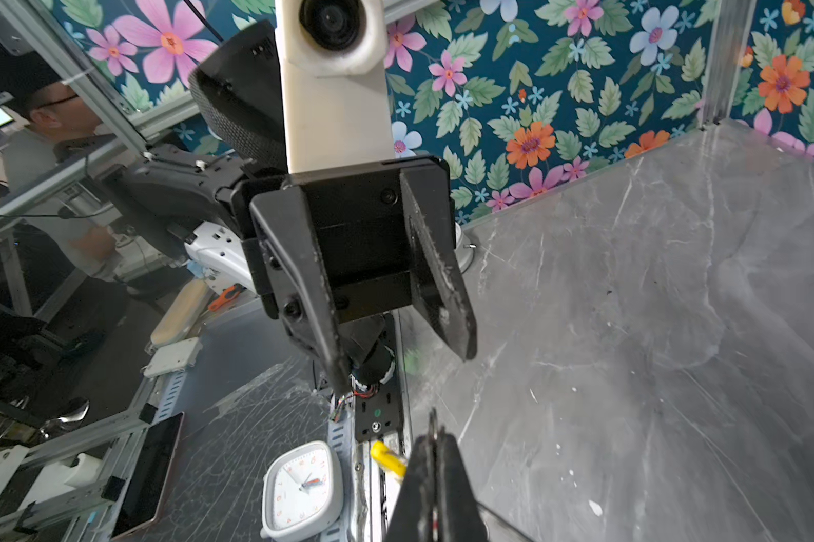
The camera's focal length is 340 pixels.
Query: Please work out how wide the square white clock is.
Result: 10.5 centimeters.
Query: Please report the distance between the lens and the square white clock.
Result: 43.6 centimeters.
